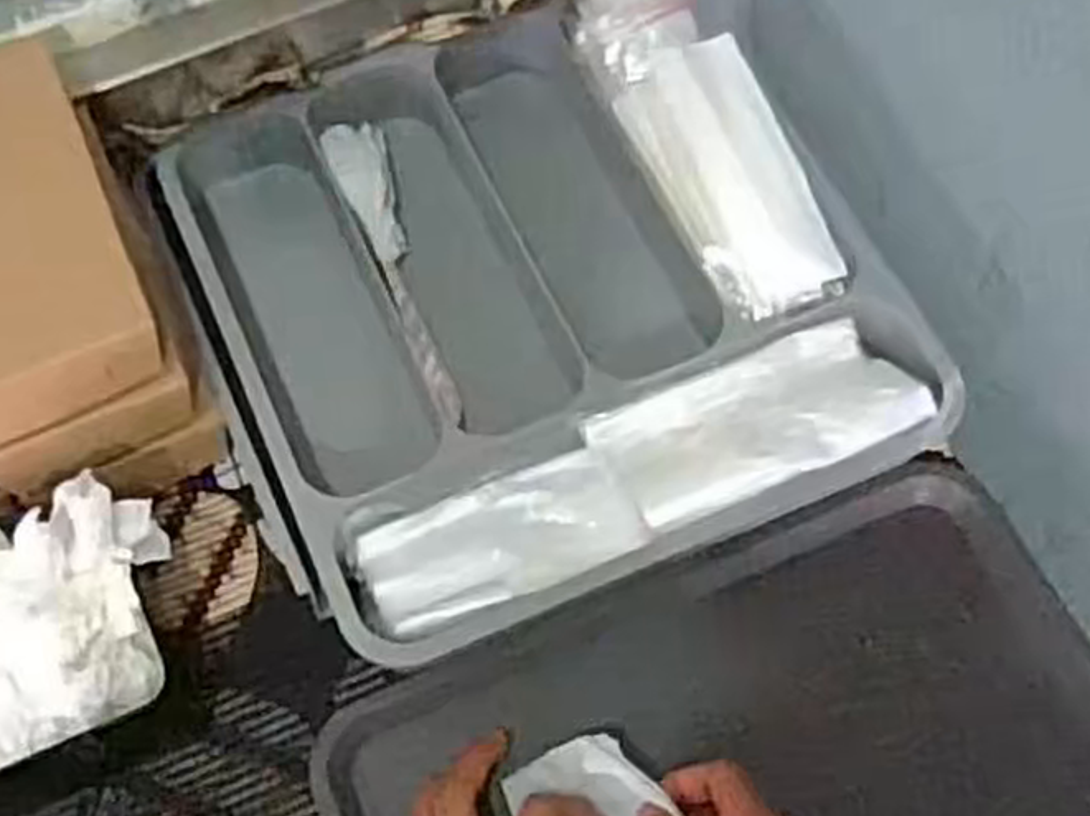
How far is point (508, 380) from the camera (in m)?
0.64
